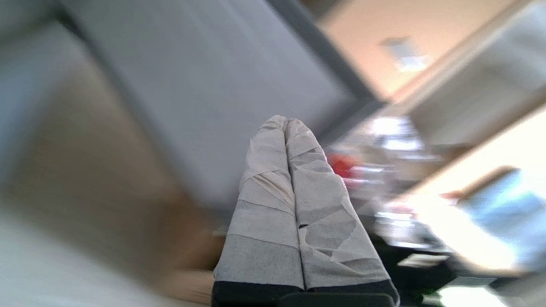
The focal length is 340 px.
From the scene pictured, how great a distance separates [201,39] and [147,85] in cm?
17.3

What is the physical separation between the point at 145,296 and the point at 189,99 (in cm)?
98.8

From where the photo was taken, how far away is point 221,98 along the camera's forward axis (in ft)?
2.721

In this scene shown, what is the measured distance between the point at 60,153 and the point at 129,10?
3.780 feet

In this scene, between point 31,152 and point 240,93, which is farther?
point 31,152

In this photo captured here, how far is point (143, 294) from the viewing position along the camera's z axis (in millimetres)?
1397

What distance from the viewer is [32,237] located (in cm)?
120.0

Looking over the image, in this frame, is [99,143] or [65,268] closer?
[65,268]

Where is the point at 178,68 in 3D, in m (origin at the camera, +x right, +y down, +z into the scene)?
(-0.221, -0.198, 0.768)

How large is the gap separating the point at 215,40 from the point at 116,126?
57.91 inches

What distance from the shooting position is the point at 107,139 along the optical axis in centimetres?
183.9

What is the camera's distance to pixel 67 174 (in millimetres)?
1490

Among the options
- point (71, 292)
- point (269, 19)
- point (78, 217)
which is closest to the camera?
point (269, 19)

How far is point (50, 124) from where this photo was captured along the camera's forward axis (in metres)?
1.596

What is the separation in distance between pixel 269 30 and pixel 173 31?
0.208 meters

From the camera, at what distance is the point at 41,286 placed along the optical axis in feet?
3.683

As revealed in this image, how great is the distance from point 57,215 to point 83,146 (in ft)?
1.493

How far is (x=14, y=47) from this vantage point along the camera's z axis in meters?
0.621

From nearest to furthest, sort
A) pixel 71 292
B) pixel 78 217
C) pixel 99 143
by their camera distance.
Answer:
pixel 71 292
pixel 78 217
pixel 99 143

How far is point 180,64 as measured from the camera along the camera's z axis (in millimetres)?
761

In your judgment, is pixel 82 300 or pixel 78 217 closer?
pixel 82 300

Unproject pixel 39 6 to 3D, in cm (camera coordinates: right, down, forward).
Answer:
(-47.4, -29.8, 65.1)

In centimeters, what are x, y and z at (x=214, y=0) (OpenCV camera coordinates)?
(-12.4, -31.8, 69.2)
